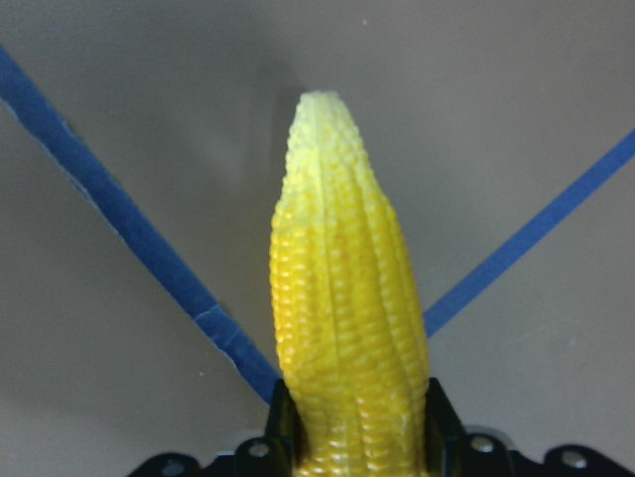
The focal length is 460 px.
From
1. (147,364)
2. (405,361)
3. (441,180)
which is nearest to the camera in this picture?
(405,361)

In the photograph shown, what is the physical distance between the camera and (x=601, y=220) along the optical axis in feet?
0.646

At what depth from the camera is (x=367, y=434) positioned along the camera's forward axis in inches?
4.99

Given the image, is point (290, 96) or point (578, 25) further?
point (578, 25)

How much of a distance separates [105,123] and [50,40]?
0.027m

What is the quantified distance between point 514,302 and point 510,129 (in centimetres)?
6.9

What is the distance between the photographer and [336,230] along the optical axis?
0.412 ft

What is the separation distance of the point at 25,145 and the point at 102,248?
36mm

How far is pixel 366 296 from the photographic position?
0.413 feet

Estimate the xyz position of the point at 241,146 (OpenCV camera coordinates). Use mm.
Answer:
(-26, -31, 150)

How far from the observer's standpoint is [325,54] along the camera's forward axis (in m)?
0.155

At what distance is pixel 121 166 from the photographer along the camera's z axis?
14.1cm

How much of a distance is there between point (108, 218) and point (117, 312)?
0.098 ft

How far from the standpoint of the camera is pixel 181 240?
0.488 feet

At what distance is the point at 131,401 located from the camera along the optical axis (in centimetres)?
15.0

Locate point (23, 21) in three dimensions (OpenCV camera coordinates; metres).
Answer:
(-0.084, -0.062, 0.129)

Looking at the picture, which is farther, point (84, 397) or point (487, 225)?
point (487, 225)

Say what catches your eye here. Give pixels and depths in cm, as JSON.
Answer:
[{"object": "corn", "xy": [346, 298], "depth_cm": 12.6}]
